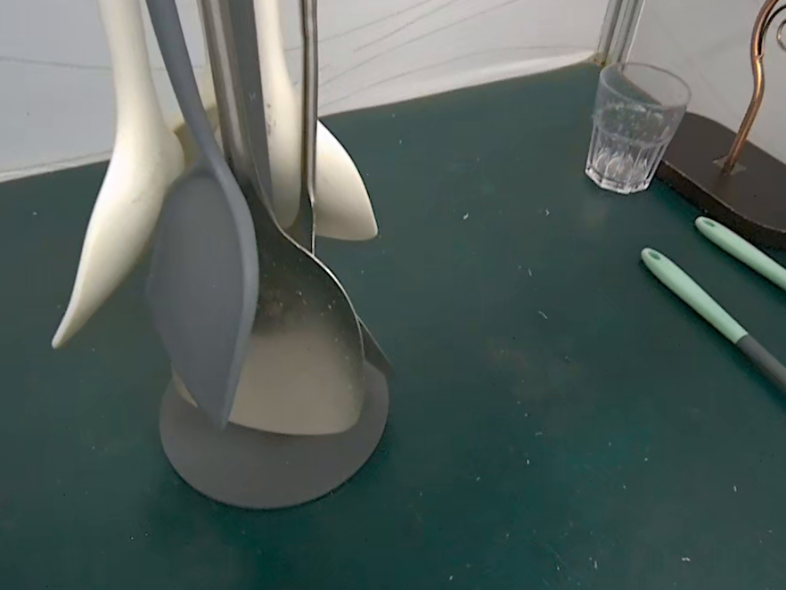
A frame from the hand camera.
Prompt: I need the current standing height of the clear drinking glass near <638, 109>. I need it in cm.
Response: 8.4 cm

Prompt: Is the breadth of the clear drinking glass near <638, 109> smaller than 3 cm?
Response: no

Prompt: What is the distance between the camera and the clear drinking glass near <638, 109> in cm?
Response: 52.2 cm

